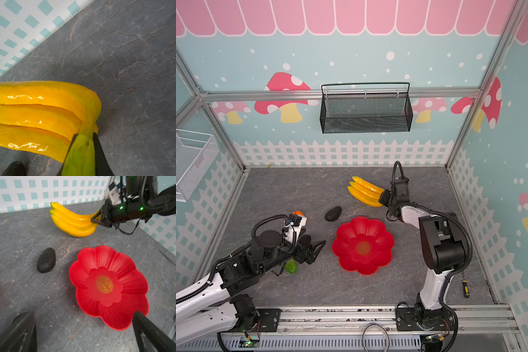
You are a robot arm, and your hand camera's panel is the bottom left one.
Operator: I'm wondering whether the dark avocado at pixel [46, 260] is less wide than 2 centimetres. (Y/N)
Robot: N
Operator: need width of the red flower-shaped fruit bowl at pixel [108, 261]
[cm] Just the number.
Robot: 24
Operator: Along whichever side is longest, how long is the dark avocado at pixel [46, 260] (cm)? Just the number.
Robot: 9
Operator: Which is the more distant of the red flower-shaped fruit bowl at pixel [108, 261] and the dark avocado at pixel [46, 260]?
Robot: red flower-shaped fruit bowl
